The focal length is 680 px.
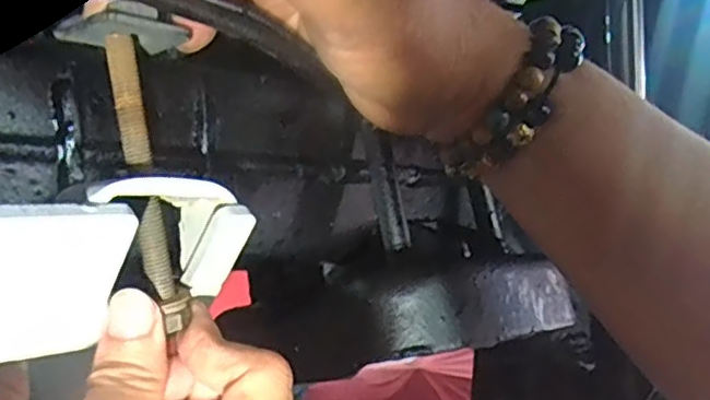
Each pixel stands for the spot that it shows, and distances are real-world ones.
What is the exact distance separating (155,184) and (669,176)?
17.9 cm

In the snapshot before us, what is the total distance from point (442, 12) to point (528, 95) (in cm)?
4.3

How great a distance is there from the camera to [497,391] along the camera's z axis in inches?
16.84

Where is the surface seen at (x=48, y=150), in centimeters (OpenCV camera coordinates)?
(-10.6, -1.7, 23.5)

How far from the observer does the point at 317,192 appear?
31.6 centimetres

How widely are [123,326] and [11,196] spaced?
0.058 meters

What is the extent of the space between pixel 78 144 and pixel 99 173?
0.042 feet

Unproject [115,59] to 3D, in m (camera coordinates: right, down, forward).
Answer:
(-0.084, -0.049, 0.236)

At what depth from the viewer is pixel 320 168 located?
0.317m

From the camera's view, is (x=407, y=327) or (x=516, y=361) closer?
(x=407, y=327)

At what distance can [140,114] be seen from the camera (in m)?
0.238

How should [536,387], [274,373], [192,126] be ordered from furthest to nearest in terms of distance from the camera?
[536,387]
[192,126]
[274,373]

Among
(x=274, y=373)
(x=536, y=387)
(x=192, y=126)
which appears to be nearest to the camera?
(x=274, y=373)

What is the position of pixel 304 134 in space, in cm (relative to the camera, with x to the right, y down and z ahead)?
(-2.4, -3.0, 31.5)

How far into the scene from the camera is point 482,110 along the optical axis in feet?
0.780

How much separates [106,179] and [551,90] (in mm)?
163

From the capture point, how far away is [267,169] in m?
0.296

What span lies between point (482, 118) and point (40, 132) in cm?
15.4

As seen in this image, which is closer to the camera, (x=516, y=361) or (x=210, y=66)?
(x=210, y=66)

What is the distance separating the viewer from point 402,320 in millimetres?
280

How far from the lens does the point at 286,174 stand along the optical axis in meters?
0.303

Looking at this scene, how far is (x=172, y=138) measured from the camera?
26.8cm

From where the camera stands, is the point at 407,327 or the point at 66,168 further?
the point at 407,327
